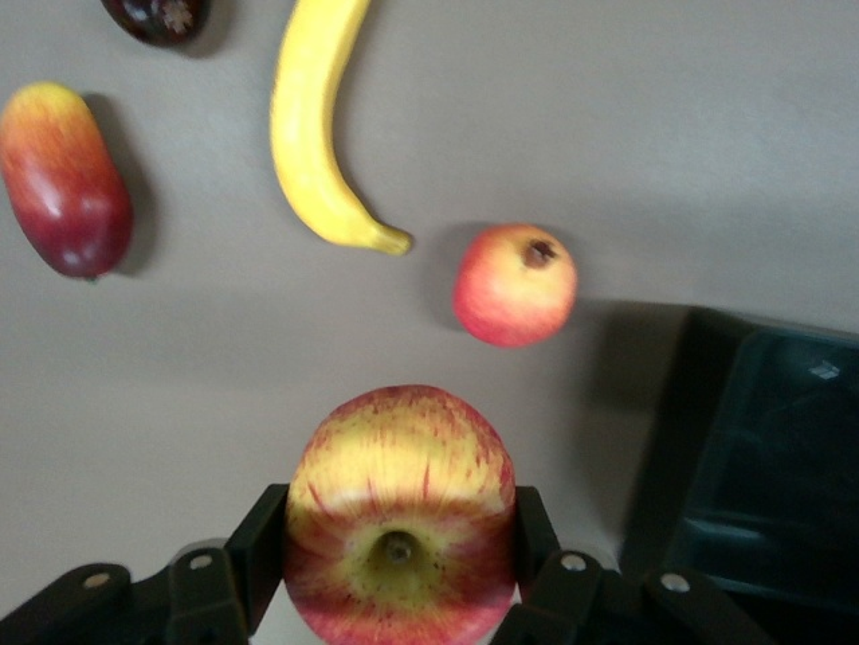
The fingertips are 232 mm off the table.
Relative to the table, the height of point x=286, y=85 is 38 mm.
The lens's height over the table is 371 mm.
